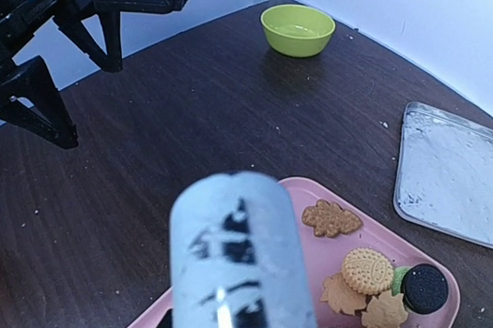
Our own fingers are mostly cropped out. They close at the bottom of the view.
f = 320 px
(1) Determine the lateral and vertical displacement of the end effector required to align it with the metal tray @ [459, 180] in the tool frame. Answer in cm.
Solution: It's 27.0 cm right and 7.0 cm down.
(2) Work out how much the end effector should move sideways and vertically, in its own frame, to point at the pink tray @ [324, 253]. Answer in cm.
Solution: Go 8.2 cm right and 10.6 cm down.
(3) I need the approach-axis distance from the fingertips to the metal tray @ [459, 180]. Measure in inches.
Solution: About 8.4 in along the axis.
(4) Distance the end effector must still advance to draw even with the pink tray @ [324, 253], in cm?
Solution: That'd be 15.0 cm.
